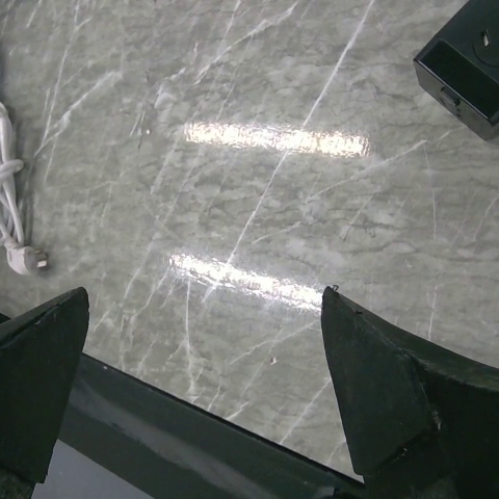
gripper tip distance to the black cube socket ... 20 centimetres
